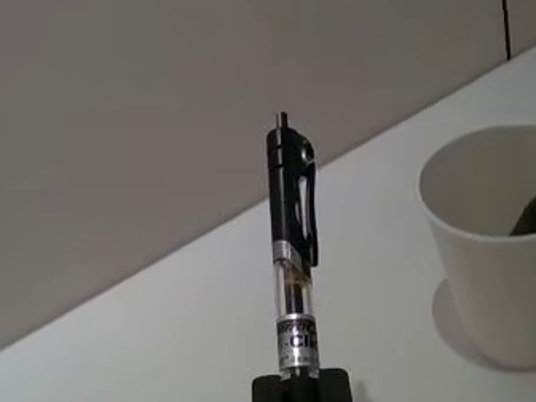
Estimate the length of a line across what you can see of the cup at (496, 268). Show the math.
True size ≈ 12.5 cm
Edges: (478, 349), (529, 123)
Apparent size = √((529 - 478)² + (349 - 123)²) = 232 px
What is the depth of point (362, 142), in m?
0.557
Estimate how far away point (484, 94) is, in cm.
53.7
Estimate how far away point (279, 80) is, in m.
0.493
